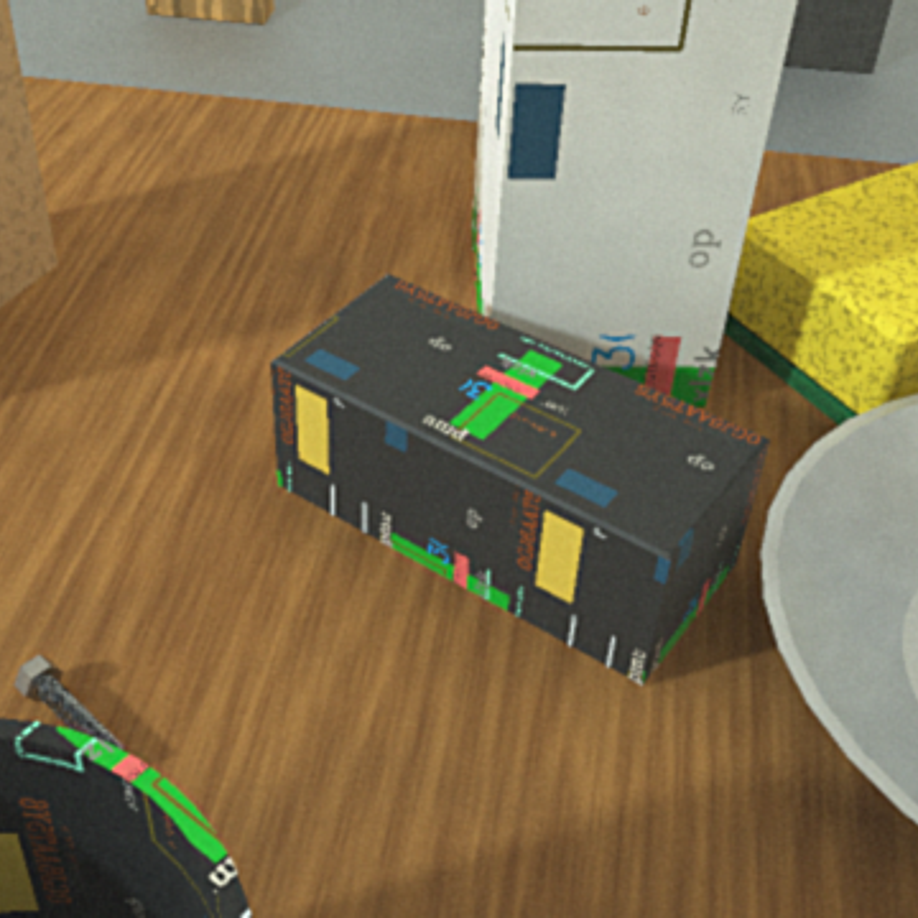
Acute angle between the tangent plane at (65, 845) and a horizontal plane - 89°
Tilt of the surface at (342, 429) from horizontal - 90°
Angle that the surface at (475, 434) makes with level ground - 0°
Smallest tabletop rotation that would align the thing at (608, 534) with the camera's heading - 58°
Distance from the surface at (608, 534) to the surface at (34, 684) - 12 centimetres
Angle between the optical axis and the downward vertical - 48°
